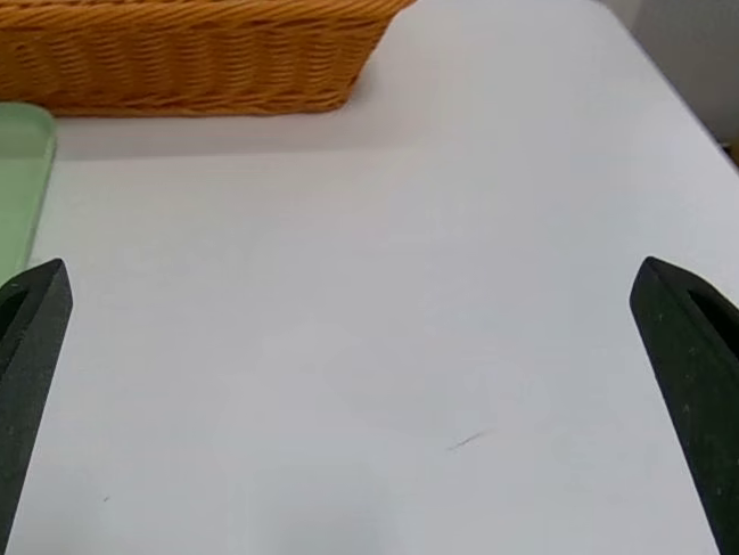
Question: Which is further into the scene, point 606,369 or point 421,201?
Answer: point 421,201

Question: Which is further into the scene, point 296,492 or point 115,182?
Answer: point 115,182

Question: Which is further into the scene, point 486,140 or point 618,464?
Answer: point 486,140

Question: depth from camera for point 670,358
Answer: 121mm

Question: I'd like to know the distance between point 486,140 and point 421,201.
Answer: 80mm

